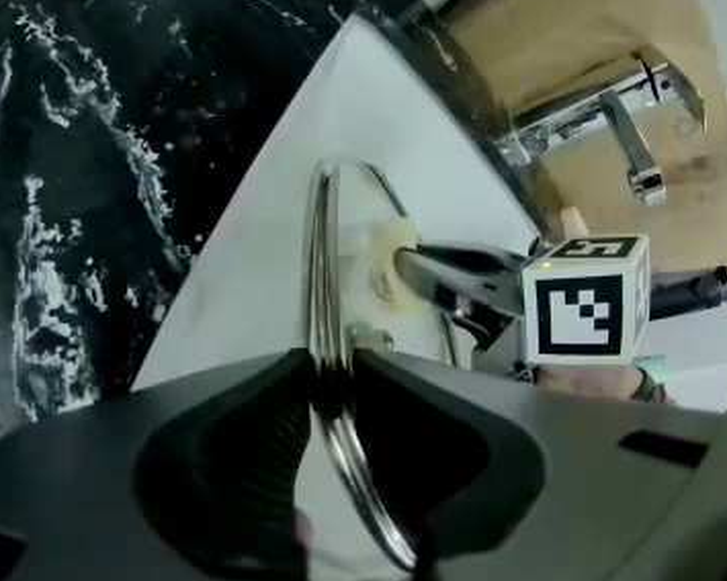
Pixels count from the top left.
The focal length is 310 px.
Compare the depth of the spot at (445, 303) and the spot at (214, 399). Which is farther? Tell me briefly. The spot at (445, 303) is more distant.
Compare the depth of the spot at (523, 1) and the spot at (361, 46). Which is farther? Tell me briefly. The spot at (523, 1) is more distant.
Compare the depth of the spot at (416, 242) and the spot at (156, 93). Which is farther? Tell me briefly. The spot at (416, 242) is more distant.
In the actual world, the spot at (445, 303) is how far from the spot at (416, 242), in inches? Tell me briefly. ~2.9 inches
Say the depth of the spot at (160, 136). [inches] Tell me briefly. 2.4 inches, roughly.
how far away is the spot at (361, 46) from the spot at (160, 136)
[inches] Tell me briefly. Just about 7.8 inches.
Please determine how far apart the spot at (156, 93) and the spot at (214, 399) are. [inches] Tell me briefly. Around 3.2 inches, point to point.
